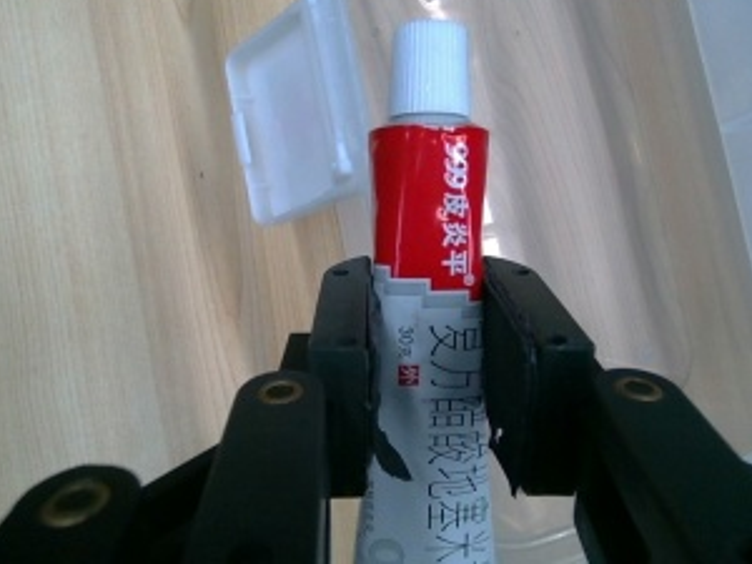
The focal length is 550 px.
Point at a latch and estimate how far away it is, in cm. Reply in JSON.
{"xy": [294, 104], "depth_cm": 19.4}
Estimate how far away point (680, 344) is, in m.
0.29
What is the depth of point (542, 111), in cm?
28.9
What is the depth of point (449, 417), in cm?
9.0
